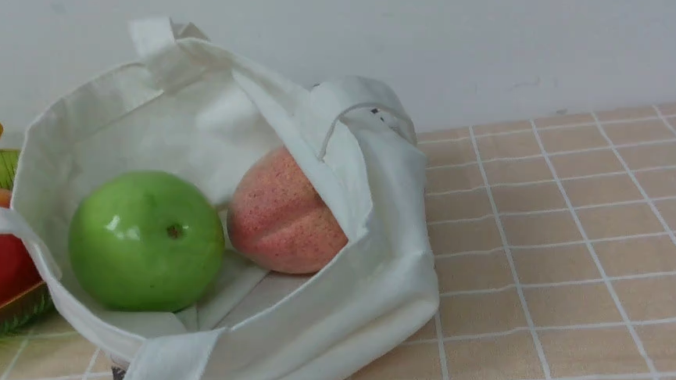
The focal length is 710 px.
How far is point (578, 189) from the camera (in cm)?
48.8
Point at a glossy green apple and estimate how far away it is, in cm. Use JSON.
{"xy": [144, 224], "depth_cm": 36.2}
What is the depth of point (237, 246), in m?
0.409
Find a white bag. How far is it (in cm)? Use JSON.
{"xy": [186, 113], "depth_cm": 44.2}
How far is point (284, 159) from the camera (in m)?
0.395
